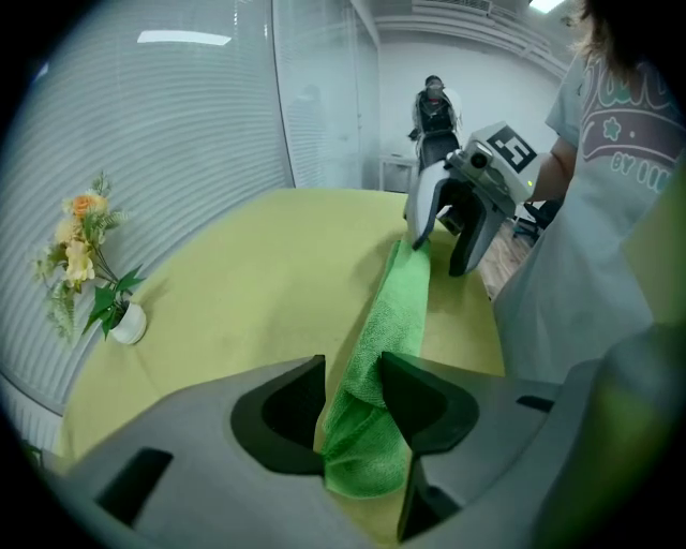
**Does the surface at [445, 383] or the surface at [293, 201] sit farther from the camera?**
The surface at [293, 201].

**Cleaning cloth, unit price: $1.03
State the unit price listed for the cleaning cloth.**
$1.03

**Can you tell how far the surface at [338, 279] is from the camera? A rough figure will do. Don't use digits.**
One hundred ninety-eight millimetres.

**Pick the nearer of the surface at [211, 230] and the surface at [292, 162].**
The surface at [211, 230].

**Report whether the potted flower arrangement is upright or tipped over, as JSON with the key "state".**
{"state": "upright"}

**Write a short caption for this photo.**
Two grippers handling a green cloth

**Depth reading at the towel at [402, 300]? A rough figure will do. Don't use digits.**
One hundred twenty-five millimetres.

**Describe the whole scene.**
A green cloth lies on a yellow-covered table between the jaws of a gripper in the foreground, while another gripper is at its far end. Artificial-looking flowers in a small white pot stand on the left, and a person in a light printed top is on the right. Behind the table are a wall of pale blinds or ribbed panels and a white wall.

